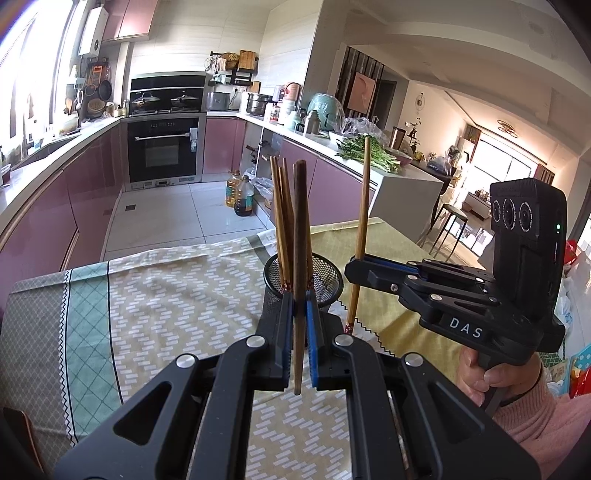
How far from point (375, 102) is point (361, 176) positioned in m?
3.64

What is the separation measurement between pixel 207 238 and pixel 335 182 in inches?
40.04

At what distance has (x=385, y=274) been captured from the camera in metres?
0.14

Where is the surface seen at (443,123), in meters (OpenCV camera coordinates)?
(3.834, -3.012, 4.478)

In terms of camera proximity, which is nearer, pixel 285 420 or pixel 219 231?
pixel 285 420

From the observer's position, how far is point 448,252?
2750 mm

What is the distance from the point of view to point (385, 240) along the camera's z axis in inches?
20.84

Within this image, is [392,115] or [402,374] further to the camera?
[392,115]

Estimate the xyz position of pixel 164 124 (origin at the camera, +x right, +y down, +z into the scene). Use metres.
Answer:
(-1.270, -1.092, 1.701)

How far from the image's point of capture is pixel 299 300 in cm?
11.1

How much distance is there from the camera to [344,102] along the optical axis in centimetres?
314.2

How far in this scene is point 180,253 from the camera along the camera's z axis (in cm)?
34.3

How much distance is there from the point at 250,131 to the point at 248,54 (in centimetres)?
127.2

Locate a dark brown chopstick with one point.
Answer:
[299, 235]

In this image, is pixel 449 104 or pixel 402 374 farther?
pixel 449 104

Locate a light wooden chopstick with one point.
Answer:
[364, 206]

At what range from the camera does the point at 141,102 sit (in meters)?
1.52

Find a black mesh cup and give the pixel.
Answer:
[327,276]

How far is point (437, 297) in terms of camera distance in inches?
4.11

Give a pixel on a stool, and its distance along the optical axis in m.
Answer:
(455,212), 1.948 m

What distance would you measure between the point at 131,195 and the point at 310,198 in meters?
1.84
